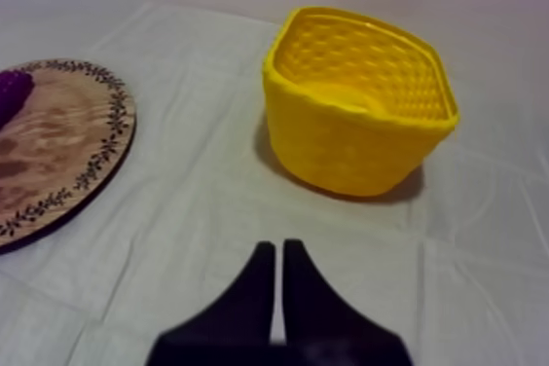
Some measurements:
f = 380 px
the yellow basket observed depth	18.5 inches
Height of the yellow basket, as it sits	4.2 inches
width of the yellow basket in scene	6.3 inches
